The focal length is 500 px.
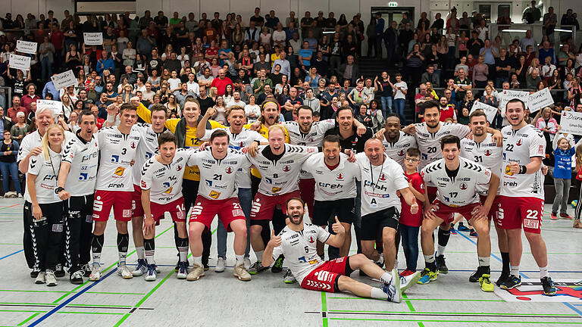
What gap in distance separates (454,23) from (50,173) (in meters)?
20.7

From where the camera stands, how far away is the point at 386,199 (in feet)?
23.1

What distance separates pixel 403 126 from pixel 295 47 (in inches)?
270

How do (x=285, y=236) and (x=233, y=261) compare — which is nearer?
(x=285, y=236)

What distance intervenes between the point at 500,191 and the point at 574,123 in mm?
7864

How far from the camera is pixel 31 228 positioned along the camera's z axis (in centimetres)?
681

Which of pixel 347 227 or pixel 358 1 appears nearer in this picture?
pixel 347 227

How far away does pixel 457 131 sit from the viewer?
7973mm

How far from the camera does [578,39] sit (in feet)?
75.7

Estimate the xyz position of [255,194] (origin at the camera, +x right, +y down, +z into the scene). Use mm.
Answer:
(-570, 486, 7949)

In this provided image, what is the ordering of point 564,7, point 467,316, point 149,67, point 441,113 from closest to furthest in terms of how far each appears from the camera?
point 467,316 < point 441,113 < point 149,67 < point 564,7

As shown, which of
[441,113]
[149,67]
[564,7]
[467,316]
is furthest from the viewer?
[564,7]

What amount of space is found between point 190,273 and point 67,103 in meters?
12.1

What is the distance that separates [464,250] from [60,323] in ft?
21.9

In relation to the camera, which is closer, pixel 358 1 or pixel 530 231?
pixel 530 231

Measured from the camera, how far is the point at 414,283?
6.44 m

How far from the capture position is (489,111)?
47.9ft

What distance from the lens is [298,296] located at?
251 inches

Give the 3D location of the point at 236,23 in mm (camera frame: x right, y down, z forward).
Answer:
(-2615, -6692, 23891)

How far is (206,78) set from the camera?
18469 millimetres

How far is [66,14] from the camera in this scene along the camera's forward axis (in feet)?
79.0

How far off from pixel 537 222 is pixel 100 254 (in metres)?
5.99

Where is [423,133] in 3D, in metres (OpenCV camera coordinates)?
(2.10, -0.48, 7.99)
